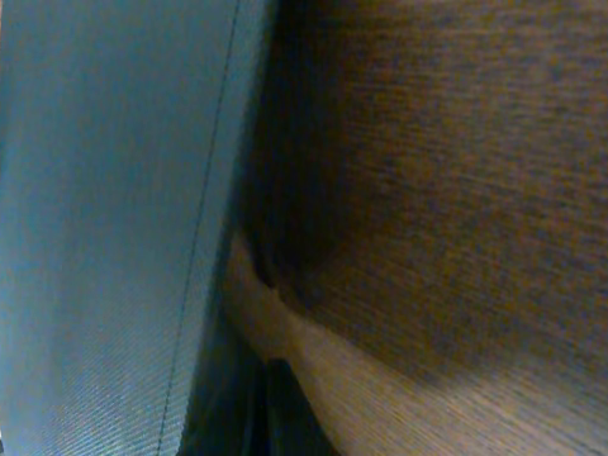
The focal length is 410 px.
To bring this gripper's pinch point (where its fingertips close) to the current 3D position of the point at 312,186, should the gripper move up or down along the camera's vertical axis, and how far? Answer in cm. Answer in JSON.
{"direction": "up", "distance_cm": 4.3}

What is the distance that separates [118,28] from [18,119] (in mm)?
96

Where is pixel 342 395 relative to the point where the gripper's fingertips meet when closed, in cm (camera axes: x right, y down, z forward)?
(2.0, 1.1, 1.9)

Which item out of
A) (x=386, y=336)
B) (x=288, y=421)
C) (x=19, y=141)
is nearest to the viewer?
(x=288, y=421)

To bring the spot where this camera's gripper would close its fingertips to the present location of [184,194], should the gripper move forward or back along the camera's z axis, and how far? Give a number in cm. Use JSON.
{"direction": "back", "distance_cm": 2.3}

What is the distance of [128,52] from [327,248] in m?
0.063

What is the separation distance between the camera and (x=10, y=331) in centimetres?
15.2

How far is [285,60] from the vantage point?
3.07 inches

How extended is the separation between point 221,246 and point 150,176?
2.6 centimetres

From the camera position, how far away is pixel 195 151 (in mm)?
69

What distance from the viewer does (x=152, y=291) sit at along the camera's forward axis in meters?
0.078

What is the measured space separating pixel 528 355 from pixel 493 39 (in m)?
0.047

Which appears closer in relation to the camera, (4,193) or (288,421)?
(288,421)

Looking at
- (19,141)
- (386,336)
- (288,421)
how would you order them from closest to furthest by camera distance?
(288,421), (386,336), (19,141)

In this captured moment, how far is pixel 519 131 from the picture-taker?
55mm

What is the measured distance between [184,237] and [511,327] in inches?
2.18

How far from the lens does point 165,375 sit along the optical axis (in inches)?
2.90

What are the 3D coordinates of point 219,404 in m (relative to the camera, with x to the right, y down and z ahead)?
(-0.014, 0.030, 0.068)

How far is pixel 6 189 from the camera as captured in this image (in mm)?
166

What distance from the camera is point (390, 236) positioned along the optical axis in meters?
0.077

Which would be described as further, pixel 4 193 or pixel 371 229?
pixel 4 193

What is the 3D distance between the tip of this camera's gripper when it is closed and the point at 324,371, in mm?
26

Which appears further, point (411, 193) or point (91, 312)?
point (91, 312)

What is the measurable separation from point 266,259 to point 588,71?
0.264 ft

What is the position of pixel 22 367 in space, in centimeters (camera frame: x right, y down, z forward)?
(-10.2, 5.1, 13.9)

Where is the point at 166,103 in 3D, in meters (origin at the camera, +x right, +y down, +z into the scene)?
(-0.026, -0.024, 0.075)

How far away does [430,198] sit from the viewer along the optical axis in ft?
0.224
